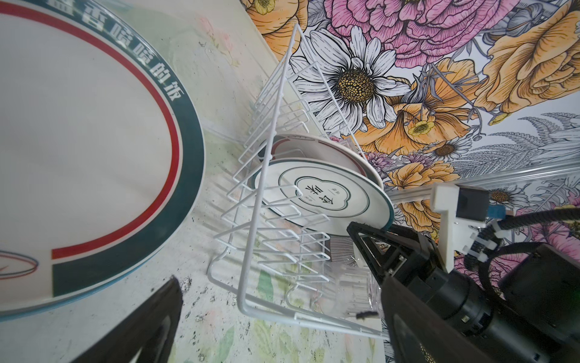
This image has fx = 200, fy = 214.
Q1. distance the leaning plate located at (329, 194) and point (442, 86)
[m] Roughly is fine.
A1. 0.47 metres

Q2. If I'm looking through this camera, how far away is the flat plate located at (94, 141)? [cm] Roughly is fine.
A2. 15 centimetres

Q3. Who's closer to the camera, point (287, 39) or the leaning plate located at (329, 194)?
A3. The leaning plate located at (329, 194)

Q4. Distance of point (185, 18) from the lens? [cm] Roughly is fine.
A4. 28 centimetres

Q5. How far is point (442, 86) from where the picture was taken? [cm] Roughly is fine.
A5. 51 centimetres

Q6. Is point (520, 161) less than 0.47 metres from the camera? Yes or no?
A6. No

